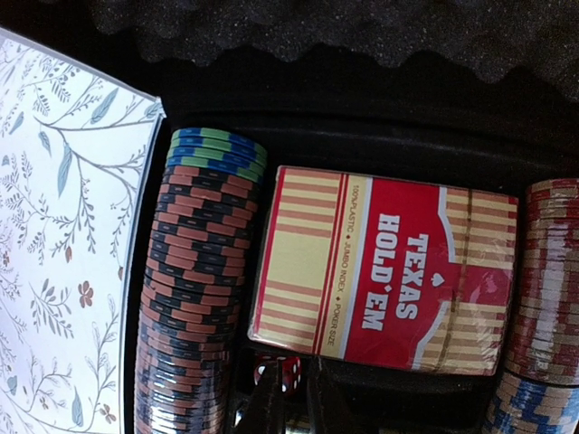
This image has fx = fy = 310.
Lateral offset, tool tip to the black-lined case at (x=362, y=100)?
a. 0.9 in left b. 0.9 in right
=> b
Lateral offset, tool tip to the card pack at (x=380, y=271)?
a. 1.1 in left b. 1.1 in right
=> b
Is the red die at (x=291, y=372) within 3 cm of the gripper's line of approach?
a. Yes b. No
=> a
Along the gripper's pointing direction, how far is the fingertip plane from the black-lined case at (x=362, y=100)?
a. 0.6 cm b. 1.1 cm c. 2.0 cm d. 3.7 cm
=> d
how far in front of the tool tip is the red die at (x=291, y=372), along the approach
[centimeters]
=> 1.0 cm.
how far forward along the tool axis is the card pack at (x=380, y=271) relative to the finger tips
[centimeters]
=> 1.9 cm.
